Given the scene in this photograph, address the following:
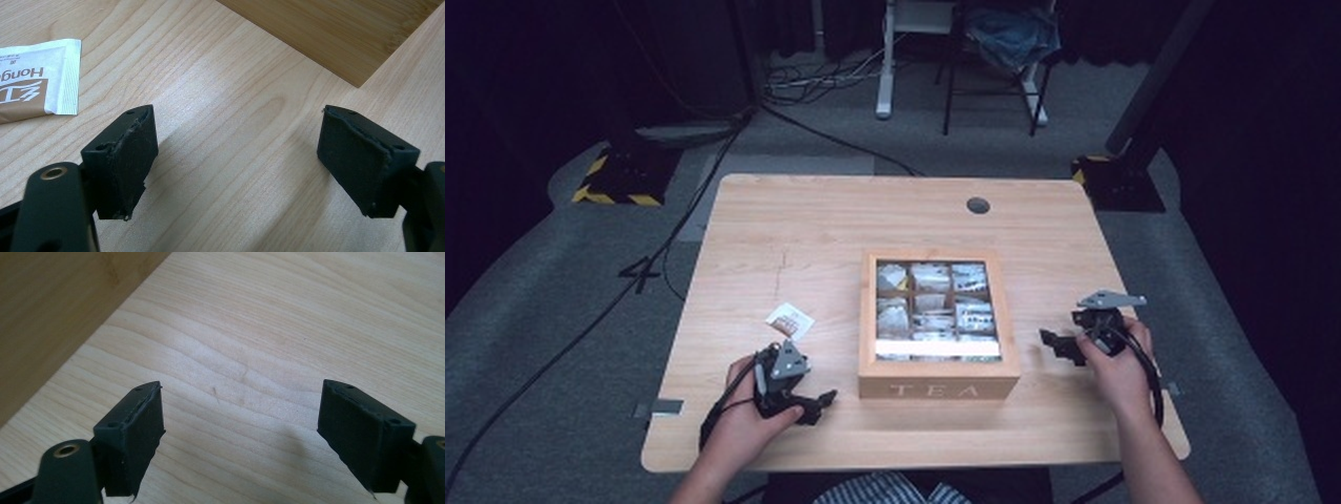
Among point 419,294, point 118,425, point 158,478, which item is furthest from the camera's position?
point 419,294

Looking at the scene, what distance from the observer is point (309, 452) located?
11.3cm

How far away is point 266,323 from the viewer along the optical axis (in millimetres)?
148

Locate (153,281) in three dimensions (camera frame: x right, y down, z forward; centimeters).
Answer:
(-4.9, -6.9, 16.3)

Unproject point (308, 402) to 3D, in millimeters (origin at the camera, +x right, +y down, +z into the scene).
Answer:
(47, 14, 125)

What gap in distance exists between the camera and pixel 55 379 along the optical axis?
0.127 metres

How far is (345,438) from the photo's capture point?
78 mm

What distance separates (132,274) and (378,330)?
166 mm

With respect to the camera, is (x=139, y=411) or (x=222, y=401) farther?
(x=222, y=401)

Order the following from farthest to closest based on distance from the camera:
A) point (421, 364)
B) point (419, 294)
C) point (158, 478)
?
point (419, 294)
point (421, 364)
point (158, 478)

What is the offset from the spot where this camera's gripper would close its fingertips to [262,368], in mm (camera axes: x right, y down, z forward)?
(15, -12, 21)

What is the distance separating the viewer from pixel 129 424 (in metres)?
0.064

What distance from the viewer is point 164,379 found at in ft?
0.423

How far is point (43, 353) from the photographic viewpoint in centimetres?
11.8

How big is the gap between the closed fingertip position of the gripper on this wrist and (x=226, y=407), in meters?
0.015

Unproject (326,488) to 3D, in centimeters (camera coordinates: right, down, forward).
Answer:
(4.9, 5.2, 10.6)

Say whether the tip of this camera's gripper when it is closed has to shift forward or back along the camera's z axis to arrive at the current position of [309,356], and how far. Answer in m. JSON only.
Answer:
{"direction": "forward", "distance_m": 0.025}

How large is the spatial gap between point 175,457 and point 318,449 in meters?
0.071

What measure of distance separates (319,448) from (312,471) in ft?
0.038

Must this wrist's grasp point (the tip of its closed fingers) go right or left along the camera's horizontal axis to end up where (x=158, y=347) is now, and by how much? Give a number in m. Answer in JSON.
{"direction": "left", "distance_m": 0.047}

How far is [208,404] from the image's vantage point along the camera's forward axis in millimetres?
123

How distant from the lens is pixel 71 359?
134 mm

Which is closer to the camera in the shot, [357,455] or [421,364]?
[357,455]

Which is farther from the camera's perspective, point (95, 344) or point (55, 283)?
point (95, 344)

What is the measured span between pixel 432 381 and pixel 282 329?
91 mm

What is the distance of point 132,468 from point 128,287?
0.420 feet
